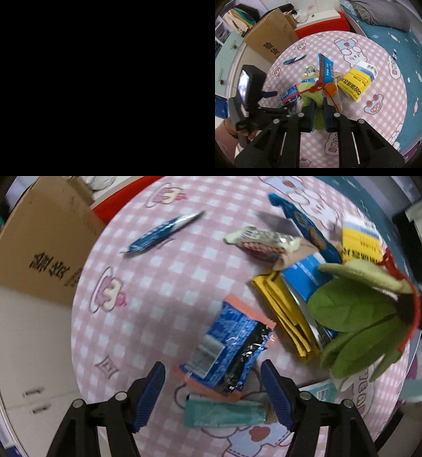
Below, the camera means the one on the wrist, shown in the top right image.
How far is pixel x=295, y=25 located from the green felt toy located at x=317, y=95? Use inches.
46.1in

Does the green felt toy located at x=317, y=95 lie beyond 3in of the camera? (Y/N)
Y

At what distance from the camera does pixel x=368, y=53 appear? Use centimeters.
21.8cm

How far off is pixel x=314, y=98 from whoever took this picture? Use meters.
0.120m

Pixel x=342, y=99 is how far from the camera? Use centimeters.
20.0cm

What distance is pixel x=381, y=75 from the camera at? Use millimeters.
185mm

